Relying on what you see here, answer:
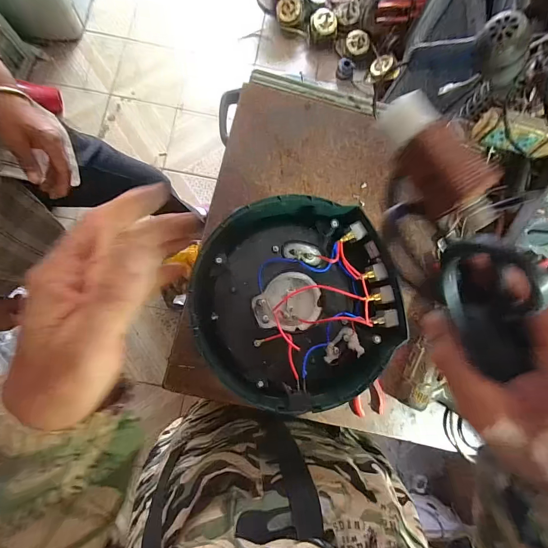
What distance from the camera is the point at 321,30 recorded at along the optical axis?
1.492 metres

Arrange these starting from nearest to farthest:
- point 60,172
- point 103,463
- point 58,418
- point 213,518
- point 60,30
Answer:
point 58,418, point 103,463, point 213,518, point 60,172, point 60,30

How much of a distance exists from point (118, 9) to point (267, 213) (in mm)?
1646

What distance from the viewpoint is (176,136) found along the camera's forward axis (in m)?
1.392

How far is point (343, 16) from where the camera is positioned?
1.487 meters

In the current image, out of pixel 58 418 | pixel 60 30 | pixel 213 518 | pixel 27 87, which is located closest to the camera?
pixel 58 418

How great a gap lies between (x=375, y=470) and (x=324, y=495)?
0.460ft

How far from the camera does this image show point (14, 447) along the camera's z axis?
0.163m

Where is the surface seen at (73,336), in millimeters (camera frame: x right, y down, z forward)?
(-101, 31, 164)

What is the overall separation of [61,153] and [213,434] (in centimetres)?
48.5

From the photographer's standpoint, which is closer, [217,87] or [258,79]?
[258,79]

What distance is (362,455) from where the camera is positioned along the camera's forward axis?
493 millimetres

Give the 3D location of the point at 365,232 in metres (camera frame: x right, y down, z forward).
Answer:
(0.116, -0.053, 0.416)

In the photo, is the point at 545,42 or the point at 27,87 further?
the point at 27,87

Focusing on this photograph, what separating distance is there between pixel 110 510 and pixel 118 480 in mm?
16

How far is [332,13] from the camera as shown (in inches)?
58.40

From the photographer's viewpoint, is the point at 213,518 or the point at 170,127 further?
the point at 170,127

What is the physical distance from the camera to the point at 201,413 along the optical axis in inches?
26.44

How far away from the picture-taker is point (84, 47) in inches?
55.06

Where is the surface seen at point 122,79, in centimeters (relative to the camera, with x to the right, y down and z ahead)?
(-65.0, -83.2, 140.5)

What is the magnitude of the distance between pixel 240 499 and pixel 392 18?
1.821 m

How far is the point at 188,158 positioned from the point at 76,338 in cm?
135.5

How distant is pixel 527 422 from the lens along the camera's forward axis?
0.543 ft
